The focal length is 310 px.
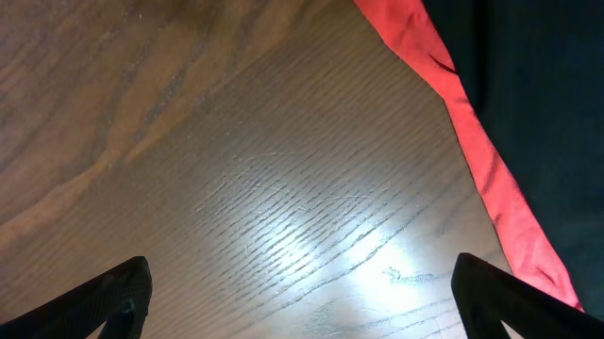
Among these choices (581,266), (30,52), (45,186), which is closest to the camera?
(30,52)

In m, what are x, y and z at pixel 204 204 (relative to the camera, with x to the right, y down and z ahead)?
(-0.069, 0.026, 0.221)

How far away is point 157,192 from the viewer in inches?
8.57

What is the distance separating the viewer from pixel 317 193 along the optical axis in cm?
21.9

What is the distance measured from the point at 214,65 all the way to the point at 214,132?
0.043 m

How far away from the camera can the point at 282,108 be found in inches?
7.86

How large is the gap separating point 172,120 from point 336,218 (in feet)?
0.437

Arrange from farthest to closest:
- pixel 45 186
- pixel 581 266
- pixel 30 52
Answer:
pixel 581 266, pixel 45 186, pixel 30 52

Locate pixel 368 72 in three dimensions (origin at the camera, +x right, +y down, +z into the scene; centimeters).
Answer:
(4.4, -6.1, 19.3)

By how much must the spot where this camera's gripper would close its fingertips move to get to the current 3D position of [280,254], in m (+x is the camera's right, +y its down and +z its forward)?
(-0.014, 0.032, 0.140)

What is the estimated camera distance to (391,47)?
189 millimetres

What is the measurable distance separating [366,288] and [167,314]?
0.166m

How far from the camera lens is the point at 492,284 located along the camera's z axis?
76mm

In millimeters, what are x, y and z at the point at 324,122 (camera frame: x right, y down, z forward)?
(16, -30, 203)

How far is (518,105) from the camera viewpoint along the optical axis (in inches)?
7.83

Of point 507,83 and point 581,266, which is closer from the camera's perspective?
point 507,83

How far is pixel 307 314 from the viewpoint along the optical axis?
0.254 m

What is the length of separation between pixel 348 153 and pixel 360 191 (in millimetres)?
30

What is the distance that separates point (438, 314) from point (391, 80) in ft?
0.651

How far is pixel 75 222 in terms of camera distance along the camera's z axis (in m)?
0.225

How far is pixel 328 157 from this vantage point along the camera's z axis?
8.30 inches

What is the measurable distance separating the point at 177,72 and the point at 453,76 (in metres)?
0.175

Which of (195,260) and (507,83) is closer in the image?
(507,83)

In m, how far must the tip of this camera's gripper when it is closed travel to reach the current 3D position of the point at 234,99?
0.136

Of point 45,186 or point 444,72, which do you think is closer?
point 444,72

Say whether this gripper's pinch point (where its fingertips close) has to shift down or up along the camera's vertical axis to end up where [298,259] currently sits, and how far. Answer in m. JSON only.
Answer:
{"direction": "down", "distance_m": 0.036}

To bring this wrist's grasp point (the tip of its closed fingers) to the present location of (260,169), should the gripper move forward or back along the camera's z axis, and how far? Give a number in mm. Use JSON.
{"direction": "forward", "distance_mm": 118}
